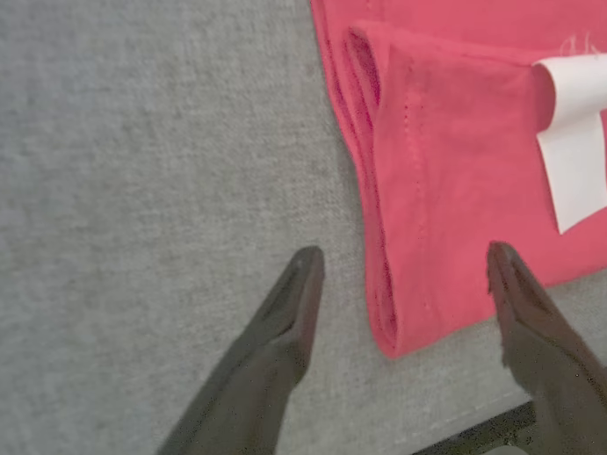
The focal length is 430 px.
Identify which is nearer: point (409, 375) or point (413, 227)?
point (413, 227)

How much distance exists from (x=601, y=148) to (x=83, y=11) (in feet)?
0.487

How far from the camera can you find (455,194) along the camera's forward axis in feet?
0.378

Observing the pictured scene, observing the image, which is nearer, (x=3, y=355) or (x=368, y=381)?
(x=3, y=355)

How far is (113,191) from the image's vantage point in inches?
4.06

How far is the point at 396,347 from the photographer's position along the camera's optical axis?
0.388ft

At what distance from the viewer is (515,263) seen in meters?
0.087

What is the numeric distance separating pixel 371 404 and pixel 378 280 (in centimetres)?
4.2

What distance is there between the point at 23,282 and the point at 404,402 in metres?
0.104

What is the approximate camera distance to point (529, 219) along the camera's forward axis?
124 millimetres

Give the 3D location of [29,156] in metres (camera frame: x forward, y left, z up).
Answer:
(0.099, 0.054, 0.014)

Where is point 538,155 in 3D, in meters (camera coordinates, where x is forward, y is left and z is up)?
(0.120, -0.072, 0.023)

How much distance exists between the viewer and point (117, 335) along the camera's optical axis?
10.8 centimetres

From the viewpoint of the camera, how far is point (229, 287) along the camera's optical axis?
0.367 feet

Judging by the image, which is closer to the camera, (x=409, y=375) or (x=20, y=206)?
(x=20, y=206)

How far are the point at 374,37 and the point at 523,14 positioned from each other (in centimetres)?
5.7

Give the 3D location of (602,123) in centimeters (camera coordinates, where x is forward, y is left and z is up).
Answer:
(12.3, -9.7, 3.5)

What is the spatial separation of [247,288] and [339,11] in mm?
73

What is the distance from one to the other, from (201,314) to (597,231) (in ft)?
0.426

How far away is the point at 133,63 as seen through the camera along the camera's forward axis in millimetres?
101

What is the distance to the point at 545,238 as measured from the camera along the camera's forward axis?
0.128 meters
